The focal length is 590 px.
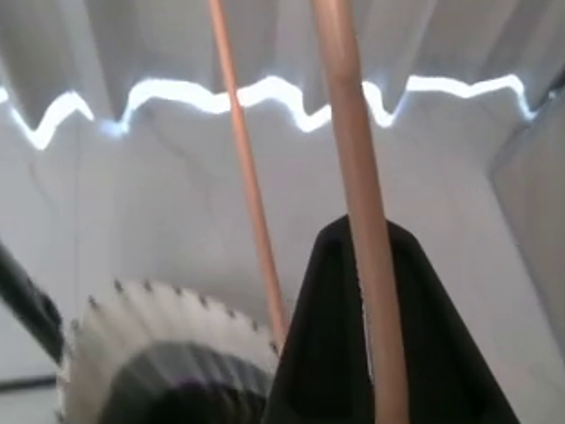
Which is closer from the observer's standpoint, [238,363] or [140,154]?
[238,363]

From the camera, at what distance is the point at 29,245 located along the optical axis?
3.821 ft

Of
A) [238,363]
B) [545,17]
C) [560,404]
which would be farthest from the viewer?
[545,17]

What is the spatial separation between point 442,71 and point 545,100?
0.881 feet

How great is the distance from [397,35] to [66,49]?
0.68 meters

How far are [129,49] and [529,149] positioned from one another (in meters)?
0.86

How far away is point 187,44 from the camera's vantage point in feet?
4.12

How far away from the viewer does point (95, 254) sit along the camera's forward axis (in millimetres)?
1170

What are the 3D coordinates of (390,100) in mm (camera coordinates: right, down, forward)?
(260, -265, 1412)

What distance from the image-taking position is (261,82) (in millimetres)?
1393

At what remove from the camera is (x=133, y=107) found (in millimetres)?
1342

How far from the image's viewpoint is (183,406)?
935 mm

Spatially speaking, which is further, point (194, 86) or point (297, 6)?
point (194, 86)

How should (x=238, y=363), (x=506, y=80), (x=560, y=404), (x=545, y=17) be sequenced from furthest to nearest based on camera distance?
(x=506, y=80), (x=545, y=17), (x=560, y=404), (x=238, y=363)

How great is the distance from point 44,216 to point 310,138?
0.59 meters

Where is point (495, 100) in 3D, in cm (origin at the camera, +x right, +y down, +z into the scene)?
(54.3, -28.2, 148.1)

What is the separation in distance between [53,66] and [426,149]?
0.83 metres

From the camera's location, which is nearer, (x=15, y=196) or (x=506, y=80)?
(x=15, y=196)

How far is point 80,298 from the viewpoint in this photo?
3.678 ft

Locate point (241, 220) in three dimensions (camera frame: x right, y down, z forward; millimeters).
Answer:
(-83, 19, 1238)

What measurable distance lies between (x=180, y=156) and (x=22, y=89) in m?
0.33

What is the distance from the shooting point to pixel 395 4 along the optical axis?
1200mm

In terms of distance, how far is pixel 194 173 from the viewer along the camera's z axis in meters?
1.29
